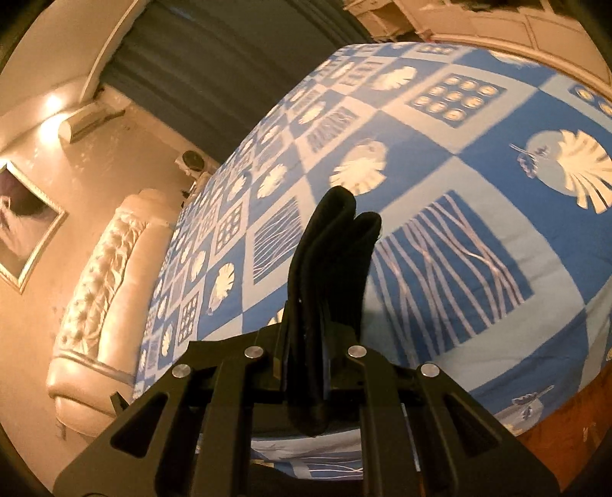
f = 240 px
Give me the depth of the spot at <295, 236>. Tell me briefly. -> 43.2 cm or so.
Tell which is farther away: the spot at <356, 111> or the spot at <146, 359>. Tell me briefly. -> Looks like the spot at <146, 359>.
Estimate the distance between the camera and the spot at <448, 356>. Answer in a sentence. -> It's roughly 16.6 cm from the lens.
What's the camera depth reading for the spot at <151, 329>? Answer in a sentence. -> It's roughly 103.0 cm from the lens.
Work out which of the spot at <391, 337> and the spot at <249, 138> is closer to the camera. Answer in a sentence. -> The spot at <391, 337> is nearer the lens.
